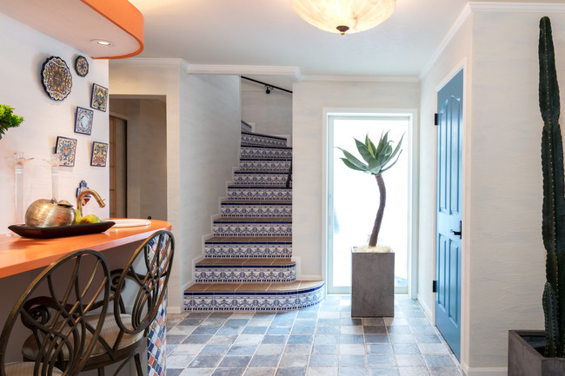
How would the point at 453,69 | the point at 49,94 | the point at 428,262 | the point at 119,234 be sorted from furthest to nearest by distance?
the point at 428,262
the point at 453,69
the point at 49,94
the point at 119,234

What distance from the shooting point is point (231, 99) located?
551 cm

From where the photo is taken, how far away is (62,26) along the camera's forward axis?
79.4 inches

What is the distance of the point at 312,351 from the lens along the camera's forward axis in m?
2.90

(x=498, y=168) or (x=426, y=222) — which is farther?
(x=426, y=222)

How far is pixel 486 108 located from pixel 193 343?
270 centimetres

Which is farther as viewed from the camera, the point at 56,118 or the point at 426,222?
the point at 426,222

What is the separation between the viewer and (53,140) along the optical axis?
2.23 metres

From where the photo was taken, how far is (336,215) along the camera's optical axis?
4317 mm

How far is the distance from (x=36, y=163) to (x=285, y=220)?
2.92 meters

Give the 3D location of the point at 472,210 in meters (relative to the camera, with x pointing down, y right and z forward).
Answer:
(0.14, 1.20, 2.36)

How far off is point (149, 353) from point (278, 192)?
316 centimetres

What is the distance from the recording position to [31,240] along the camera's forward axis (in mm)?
1729

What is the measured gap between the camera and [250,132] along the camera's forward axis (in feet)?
20.8

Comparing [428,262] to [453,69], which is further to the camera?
[428,262]

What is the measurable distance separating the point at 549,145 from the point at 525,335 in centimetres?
107

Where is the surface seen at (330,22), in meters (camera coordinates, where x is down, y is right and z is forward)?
(-0.92, 0.28, 2.13)

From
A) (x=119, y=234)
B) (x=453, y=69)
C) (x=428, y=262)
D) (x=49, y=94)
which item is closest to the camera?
(x=119, y=234)

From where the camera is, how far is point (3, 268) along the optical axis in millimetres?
1169

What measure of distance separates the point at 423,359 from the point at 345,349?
560 millimetres

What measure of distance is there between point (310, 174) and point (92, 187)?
7.33ft

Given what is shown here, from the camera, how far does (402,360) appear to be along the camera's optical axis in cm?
268

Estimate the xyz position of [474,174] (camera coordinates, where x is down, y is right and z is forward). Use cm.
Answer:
(-9, 122, 236)
